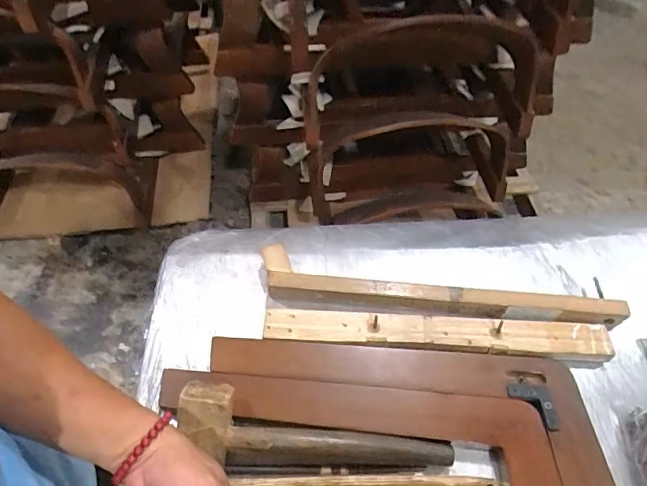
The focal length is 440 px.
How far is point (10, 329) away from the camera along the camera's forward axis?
0.341m

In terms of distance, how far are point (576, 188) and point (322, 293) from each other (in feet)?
4.111

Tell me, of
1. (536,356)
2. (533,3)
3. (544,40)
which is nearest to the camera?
(536,356)

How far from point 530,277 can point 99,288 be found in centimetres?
127.8

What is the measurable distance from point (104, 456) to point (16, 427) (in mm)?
70

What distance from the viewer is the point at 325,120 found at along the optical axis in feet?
3.904

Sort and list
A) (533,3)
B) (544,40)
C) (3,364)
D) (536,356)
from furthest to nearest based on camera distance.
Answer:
(544,40)
(533,3)
(536,356)
(3,364)

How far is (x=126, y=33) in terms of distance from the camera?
4.179 feet

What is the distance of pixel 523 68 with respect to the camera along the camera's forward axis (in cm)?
103.1

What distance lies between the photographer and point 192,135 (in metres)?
1.495

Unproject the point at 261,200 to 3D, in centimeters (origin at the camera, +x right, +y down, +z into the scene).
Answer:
(-20.7, -14.2, 147.9)

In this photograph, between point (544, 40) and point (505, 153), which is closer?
point (544, 40)

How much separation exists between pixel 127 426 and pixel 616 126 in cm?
178.3

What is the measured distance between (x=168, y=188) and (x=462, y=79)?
0.977 m

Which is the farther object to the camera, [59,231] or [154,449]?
[59,231]

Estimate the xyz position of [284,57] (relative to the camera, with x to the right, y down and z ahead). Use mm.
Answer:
(-90, -429, 1027)

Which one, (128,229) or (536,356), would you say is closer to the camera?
(536,356)

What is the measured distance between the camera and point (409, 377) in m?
0.544

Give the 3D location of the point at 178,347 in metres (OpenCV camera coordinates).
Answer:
(-0.199, 0.144, 0.609)

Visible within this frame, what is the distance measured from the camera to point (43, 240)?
1438mm

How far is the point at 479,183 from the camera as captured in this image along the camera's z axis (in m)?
1.413

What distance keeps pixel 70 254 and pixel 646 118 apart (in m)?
2.110

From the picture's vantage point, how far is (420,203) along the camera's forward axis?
1.186 m
